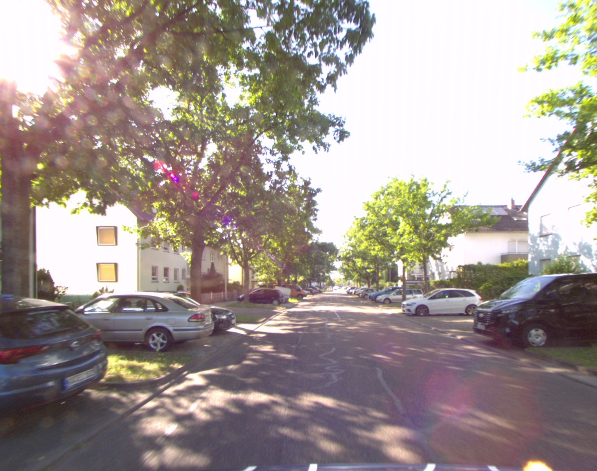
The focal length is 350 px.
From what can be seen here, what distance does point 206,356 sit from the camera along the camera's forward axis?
8446 millimetres

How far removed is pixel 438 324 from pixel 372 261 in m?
25.7

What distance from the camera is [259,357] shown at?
8.24 meters

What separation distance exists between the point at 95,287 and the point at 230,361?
77.8ft

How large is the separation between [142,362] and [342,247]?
158 feet

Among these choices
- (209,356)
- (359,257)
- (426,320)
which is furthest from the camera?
(359,257)

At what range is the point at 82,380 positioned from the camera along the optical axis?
13.4 feet

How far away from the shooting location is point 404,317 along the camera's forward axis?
18787mm

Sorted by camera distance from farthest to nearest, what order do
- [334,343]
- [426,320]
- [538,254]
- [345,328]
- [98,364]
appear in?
[538,254] → [426,320] → [345,328] → [334,343] → [98,364]

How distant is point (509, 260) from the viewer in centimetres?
3150

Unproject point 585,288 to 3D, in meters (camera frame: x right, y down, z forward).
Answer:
(7.21, 1.33, 8.30)

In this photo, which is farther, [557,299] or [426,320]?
[426,320]

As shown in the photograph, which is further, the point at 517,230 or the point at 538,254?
the point at 517,230

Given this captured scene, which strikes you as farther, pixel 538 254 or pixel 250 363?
pixel 538 254

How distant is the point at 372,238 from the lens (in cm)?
2742

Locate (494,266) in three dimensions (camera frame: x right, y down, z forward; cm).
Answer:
(1568, 248, 2701)

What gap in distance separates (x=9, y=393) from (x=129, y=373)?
315cm

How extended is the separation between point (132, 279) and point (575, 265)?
93.8 ft

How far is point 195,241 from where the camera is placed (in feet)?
52.2

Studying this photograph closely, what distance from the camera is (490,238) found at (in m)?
33.2

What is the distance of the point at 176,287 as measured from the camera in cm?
3346

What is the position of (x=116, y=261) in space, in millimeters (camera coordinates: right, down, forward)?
(-14195, 2156, 28032)

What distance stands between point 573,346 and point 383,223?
19.1 metres
